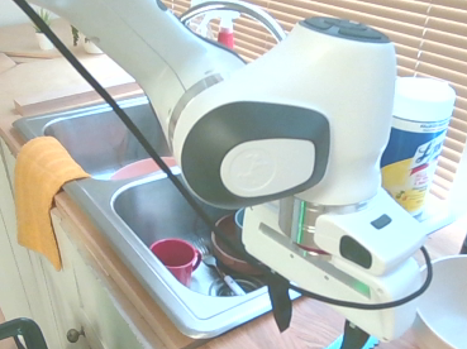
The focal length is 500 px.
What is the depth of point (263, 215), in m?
0.510
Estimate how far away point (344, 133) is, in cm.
36.9
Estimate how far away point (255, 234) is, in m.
0.537
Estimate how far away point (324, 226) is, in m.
0.415
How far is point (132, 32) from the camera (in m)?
0.395
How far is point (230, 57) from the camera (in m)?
0.424
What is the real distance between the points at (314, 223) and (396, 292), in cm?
8.7
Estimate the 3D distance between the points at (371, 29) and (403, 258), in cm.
17.4
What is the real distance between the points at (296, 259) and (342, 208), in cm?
10.2
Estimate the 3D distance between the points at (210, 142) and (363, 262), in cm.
16.1
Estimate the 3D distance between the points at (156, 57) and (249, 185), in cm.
14.6
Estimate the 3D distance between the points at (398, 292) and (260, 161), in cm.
16.5
